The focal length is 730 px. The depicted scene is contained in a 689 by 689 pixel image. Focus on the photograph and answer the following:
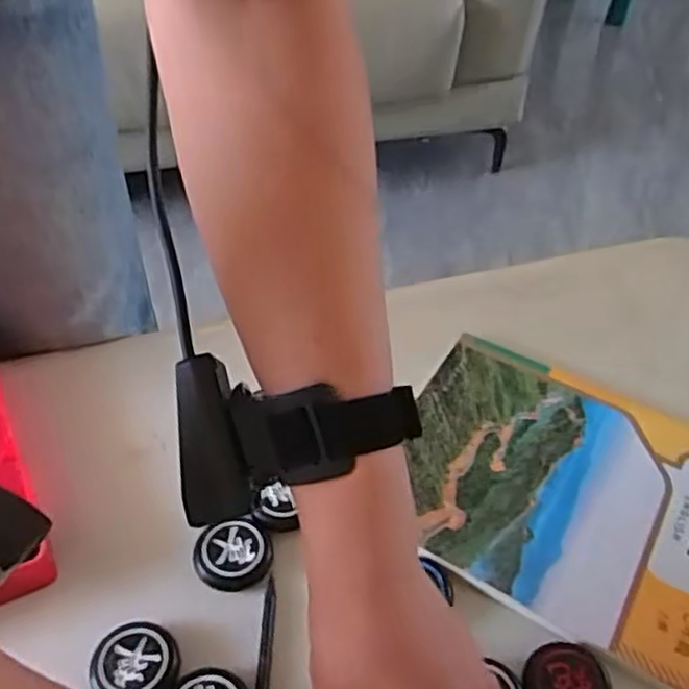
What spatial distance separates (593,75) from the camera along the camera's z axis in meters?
2.079

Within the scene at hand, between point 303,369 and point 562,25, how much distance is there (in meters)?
2.172

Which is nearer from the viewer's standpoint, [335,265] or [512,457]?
[335,265]

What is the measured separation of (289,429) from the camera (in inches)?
10.91

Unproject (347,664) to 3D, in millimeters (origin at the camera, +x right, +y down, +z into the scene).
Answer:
(1, 124, 275)

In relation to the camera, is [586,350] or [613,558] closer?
[613,558]

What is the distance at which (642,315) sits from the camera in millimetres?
562

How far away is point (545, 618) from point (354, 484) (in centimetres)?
19.4

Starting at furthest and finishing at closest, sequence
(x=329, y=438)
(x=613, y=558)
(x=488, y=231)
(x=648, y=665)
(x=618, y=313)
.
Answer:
(x=488, y=231) → (x=618, y=313) → (x=613, y=558) → (x=648, y=665) → (x=329, y=438)

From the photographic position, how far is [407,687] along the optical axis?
0.916ft

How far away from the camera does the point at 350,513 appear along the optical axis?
27.3 centimetres

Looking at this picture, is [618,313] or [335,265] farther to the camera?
[618,313]

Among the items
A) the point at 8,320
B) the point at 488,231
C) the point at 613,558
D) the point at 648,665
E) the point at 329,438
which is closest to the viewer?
the point at 329,438

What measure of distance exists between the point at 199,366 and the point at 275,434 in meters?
0.050

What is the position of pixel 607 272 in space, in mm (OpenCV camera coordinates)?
(211, -57, 589)

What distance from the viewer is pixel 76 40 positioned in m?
0.427

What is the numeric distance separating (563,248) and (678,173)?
0.389 metres

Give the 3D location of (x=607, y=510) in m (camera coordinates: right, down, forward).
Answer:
(0.165, 0.104, 0.450)

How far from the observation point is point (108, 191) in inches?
19.44

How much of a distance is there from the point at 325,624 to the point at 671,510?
273 millimetres

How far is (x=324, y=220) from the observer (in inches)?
10.79

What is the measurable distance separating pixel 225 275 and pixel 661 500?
323 mm

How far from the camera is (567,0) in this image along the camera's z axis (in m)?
2.137
